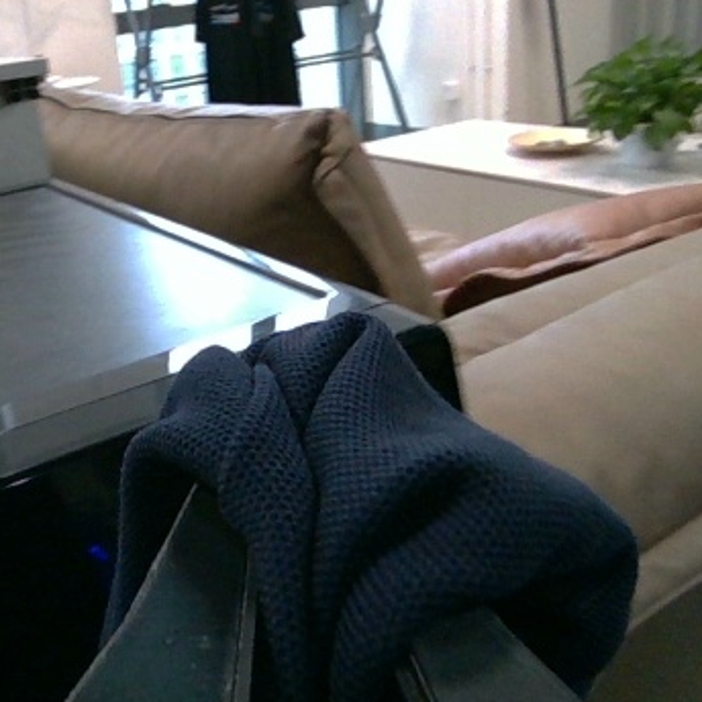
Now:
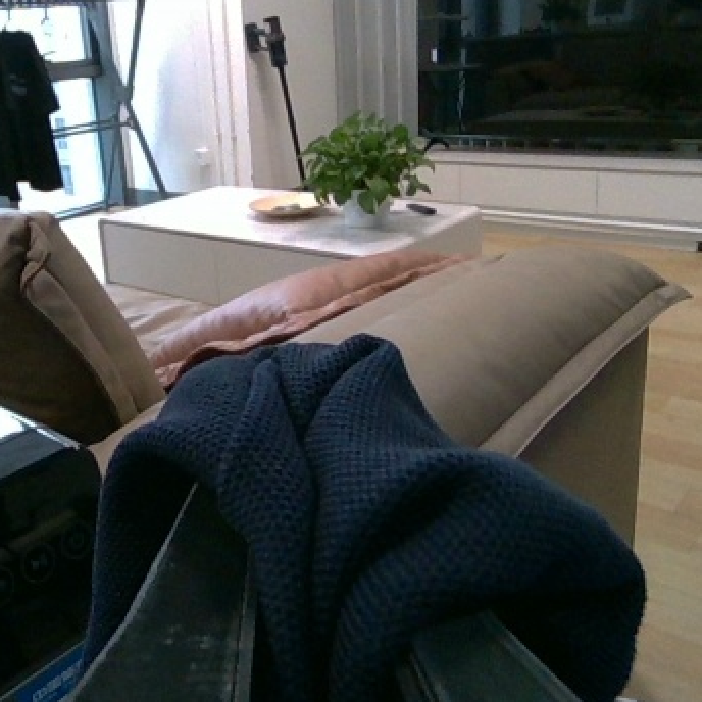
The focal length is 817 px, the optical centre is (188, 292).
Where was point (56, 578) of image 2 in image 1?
hidden
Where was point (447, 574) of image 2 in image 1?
on the gripper
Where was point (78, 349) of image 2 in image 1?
[365, 256]
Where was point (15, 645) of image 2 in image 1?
hidden
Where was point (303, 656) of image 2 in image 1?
on the gripper
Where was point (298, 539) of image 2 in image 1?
on the gripper
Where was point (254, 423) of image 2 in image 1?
on the gripper
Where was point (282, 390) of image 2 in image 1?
on the gripper
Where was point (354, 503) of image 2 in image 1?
on the gripper
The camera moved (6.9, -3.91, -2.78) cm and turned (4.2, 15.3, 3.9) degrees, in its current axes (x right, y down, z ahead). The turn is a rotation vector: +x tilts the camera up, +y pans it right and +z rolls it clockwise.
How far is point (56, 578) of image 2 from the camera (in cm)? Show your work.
Match in image 1: hidden, so can't triangulate
Estimated depth ≈ 39.4 cm
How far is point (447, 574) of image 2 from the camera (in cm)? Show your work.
Match in image 1: it moves with the camera, so can't triangulate
Estimated depth ≈ 6.7 cm
